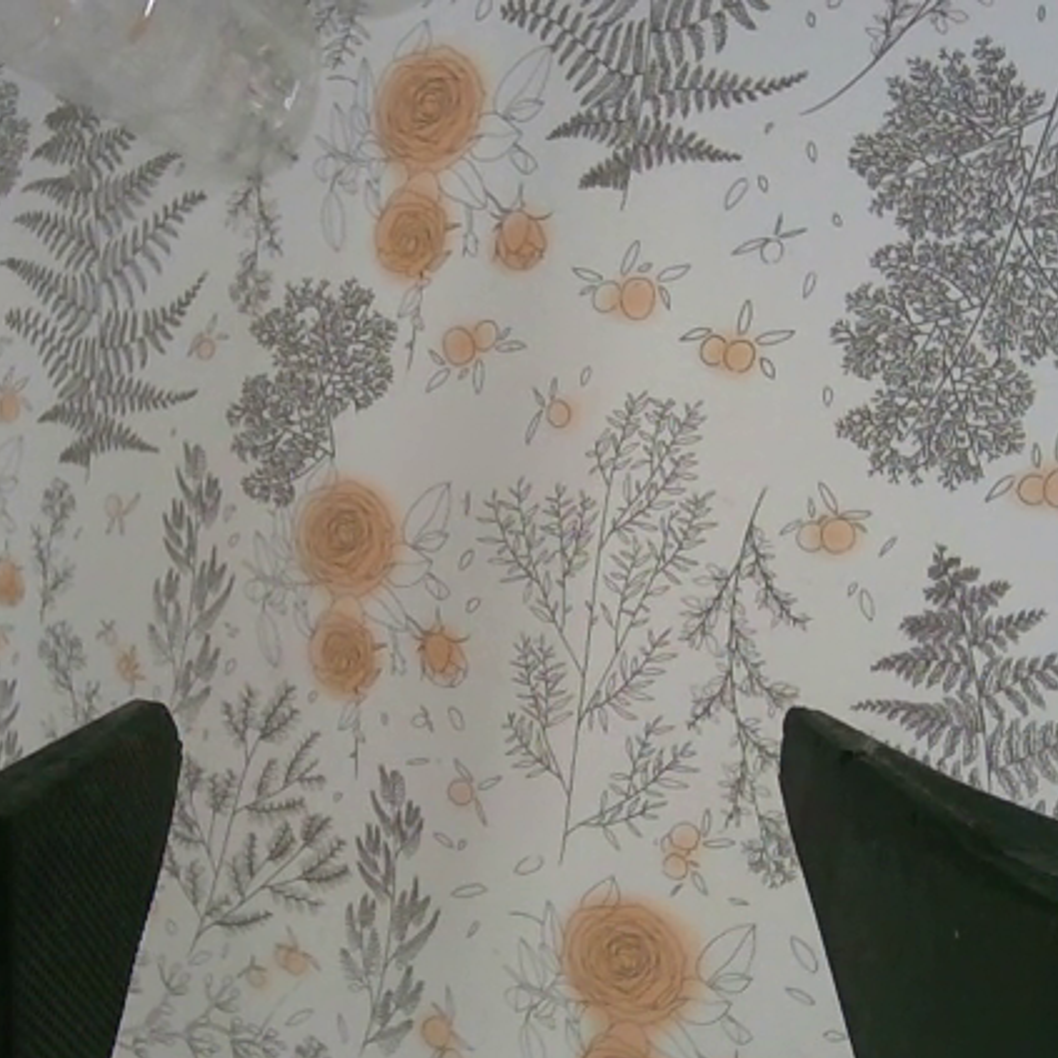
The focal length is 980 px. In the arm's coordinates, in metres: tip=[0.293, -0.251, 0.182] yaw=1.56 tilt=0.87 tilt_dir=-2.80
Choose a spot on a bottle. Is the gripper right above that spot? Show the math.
Bottle: pixel (211, 81)
Going straight down, the gripper lands at: (689, 624)
Error right in the picture: about -0.173 m
Error up in the picture: about 0.196 m
Picture right, in the arm's axes = (cos(yaw), sin(yaw)) = (cos(1.56), sin(1.56)) = (0.011, 1.000)
Picture up, in the arm's axes = (-sin(yaw), cos(yaw)) = (-1.000, 0.011)
Move = error right * picture right + error up * picture up = -0.173 * (0.011, 1.000) + 0.196 * (-1.000, 0.011) = (-0.198, -0.171) m
New position = tip + move = (0.293, -0.251) + (-0.198, -0.171) = (0.095, -0.422) m
Distance to move = sqrt((-0.198)^2 + (-0.171)^2) = 0.262 m
Lined up (within 0.02 m)? 0.262 >= 0.02, so no
